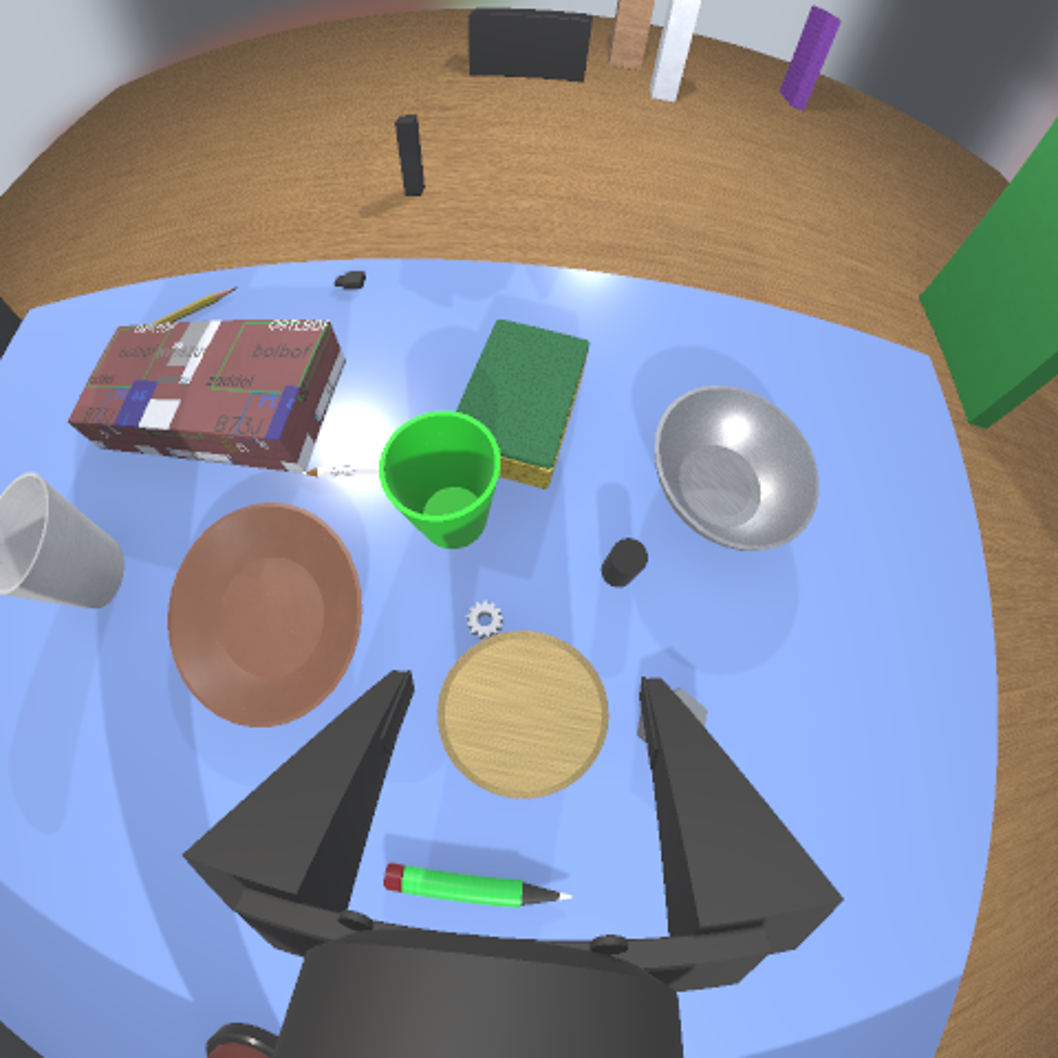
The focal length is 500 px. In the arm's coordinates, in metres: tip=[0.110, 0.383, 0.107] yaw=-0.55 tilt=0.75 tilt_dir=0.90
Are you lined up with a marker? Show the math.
Marker: pixel (466, 887)
Going straight down, the gripper lands at: (518, 691)
Gap right in the image ≈ -0.027 m
Gap up in the image ≈ -0.124 m
Image right, in the arm's axes = (cos(yaw), sin(yaw)) = (cos(-0.55), sin(-0.55)) = (0.853, -0.523)
Image up, in the arm's axes = (-sin(yaw), cos(yaw)) = (0.523, 0.853)
Move = gap right * image right + gap up * image up = -0.027 * (0.853, -0.523) + (-0.124) * (0.523, 0.853) = (-0.088, -0.092) m
New position = tip + move = (0.110, 0.383) + (-0.088, -0.092) = (0.022, 0.291) m
Length of the move = sqrt((-0.088)^2 + (-0.092)^2) = 0.127 m
Lined up (within 0.02 m)? 0.127 >= 0.02, so no
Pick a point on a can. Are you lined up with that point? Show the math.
Can: pixel (523, 715)
Going straight down, the gripper lands at: (518, 691)
Gap right in the image ≈ 0.003 m
Gap up in the image ≈ -0.010 m
Image right, in the arm's axes = (cos(yaw), sin(yaw)) = (cos(-0.55), sin(-0.55)) = (0.853, -0.523)
Image up, in the arm's axes = (-sin(yaw), cos(yaw)) = (0.523, 0.853)
Move = gap right * image right + gap up * image up = 0.003 * (0.853, -0.523) + (-0.010) * (0.523, 0.853) = (-0.003, -0.010) m
New position = tip + move = (0.110, 0.383) + (-0.003, -0.010) = (0.107, 0.373) m
Length of the move = sqrt((-0.003)^2 + (-0.010)^2) = 0.010 m
Lined up (within 0.02 m)? 0.010 < 0.02, so yes
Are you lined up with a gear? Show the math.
Gear: pixel (486, 611)
Going straight down, the gripper lands at: (518, 691)
Gap right in the image ≈ -0.020 m
Gap up in the image ≈ 0.051 m
Image right, in the arm's axes = (cos(yaw), sin(yaw)) = (cos(-0.55), sin(-0.55)) = (0.853, -0.523)
Image up, in the arm's axes = (-sin(yaw), cos(yaw)) = (0.523, 0.853)
Move = gap right * image right + gap up * image up = -0.020 * (0.853, -0.523) + 0.051 * (0.523, 0.853) = (0.010, 0.054) m
New position = tip + move = (0.110, 0.383) + (0.010, 0.054) = (0.120, 0.437) m
Length of the move = sqrt(0.010^2 + 0.054^2) = 0.055 m
Lined up (within 0.02 m)? 0.055 >= 0.02, so no
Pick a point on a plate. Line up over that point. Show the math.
Plate: pixel (265, 613)
Going straight down, the gripper lands at: (518, 691)
Gap right in the image ≈ -0.174 m
Gap up in the image ≈ 0.040 m
Image right, in the arm's axes = (cos(yaw), sin(yaw)) = (cos(-0.55), sin(-0.55)) = (0.853, -0.523)
Image up, in the arm's axes = (-sin(yaw), cos(yaw)) = (0.523, 0.853)
Move = gap right * image right + gap up * image up = -0.174 * (0.853, -0.523) + 0.040 * (0.523, 0.853) = (-0.128, 0.125) m
New position = tip + move = (0.110, 0.383) + (-0.128, 0.125) = (-0.018, 0.508) m
Length of the move = sqrt((-0.128)^2 + 0.125^2) = 0.179 m
Lined up before the move (within 0.02 m)? 0.179 >= 0.02, so no
